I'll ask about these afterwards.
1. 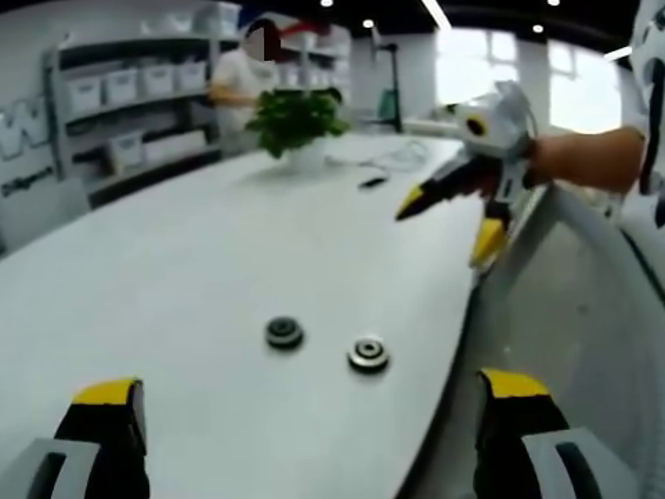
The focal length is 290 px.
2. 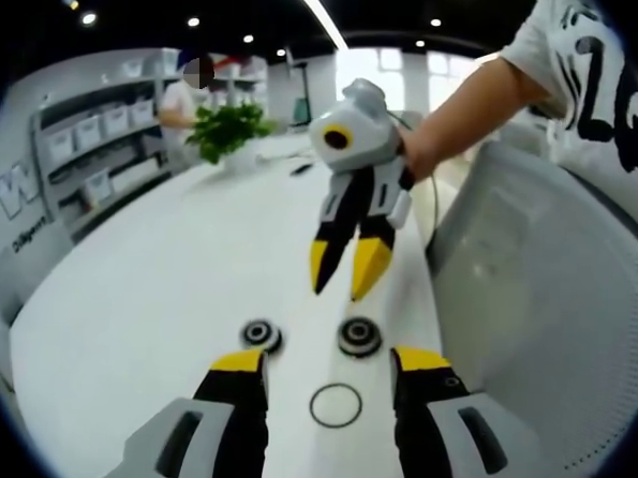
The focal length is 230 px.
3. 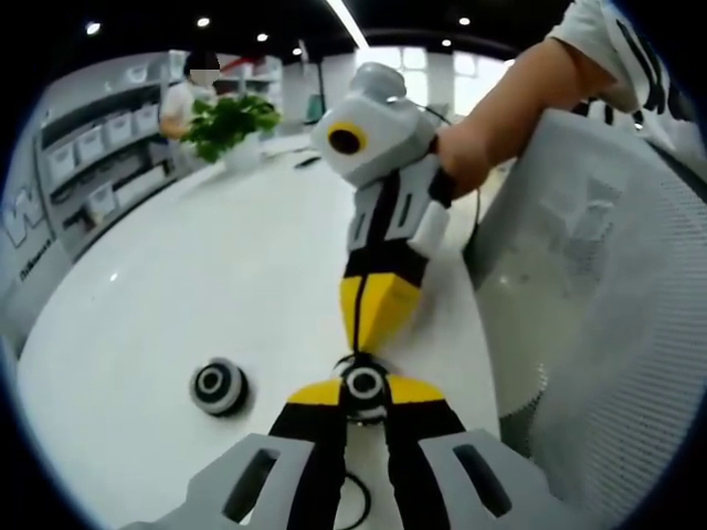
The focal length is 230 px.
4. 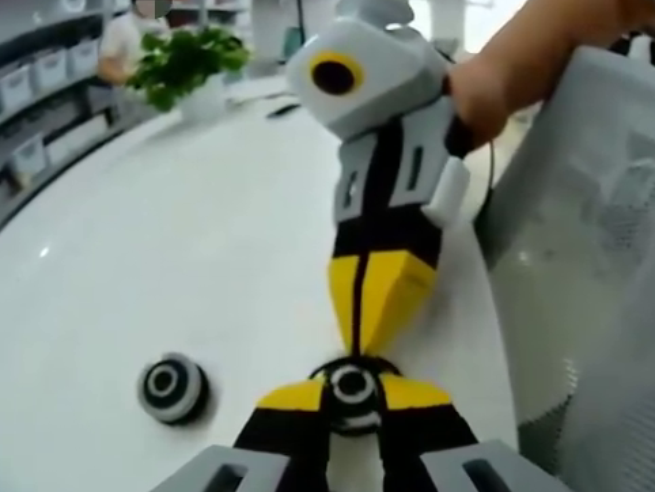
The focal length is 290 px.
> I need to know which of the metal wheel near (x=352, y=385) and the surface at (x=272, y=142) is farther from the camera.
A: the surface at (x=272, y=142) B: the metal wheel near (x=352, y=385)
A: the surface at (x=272, y=142)
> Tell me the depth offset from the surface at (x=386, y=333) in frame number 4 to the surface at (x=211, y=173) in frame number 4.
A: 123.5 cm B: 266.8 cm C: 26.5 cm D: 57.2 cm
C: 26.5 cm
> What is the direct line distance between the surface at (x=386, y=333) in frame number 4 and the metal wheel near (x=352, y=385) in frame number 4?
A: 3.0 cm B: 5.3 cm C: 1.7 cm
A: 3.0 cm
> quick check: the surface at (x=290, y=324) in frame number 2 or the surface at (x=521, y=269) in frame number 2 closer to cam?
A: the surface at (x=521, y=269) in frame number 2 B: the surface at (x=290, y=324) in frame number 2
A: the surface at (x=521, y=269) in frame number 2
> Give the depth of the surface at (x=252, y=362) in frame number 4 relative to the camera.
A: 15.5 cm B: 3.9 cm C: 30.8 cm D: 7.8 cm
A: 15.5 cm
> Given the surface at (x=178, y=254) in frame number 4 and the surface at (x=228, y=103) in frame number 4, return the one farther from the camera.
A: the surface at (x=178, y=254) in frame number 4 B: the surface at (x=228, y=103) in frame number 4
B: the surface at (x=228, y=103) in frame number 4
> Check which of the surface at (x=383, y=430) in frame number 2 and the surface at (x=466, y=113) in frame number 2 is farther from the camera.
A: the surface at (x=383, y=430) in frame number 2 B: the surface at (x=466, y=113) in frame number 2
B: the surface at (x=466, y=113) in frame number 2
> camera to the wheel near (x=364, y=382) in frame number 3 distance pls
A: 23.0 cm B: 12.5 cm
B: 12.5 cm
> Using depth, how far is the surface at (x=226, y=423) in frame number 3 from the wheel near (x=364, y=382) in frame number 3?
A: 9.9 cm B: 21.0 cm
A: 9.9 cm
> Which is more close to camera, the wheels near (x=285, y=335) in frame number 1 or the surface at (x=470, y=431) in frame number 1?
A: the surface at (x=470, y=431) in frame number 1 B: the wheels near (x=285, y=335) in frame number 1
A: the surface at (x=470, y=431) in frame number 1
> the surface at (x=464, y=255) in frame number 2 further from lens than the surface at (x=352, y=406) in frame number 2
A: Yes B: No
A: Yes
